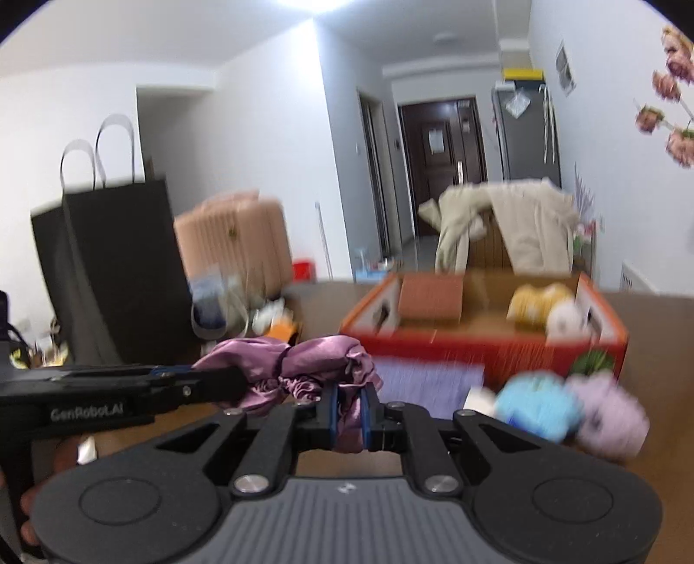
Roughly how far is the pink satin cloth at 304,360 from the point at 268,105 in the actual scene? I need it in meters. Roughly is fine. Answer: Roughly 3.3m
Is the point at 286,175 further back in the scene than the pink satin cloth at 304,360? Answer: Yes
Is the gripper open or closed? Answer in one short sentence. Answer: The gripper is closed on some fabric.
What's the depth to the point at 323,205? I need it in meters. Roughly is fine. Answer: Roughly 2.9m
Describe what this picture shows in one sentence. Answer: A black gripper holds a piece of shiny pinkish-purple fabric above a table with an open red-edged box, soft toys and a black bag, in a white-walled room with a dark door in the background.
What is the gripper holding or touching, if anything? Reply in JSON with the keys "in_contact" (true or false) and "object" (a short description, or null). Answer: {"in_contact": true, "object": "shiny pinkish-purple satin fabric"}
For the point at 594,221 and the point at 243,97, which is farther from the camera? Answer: The point at 243,97
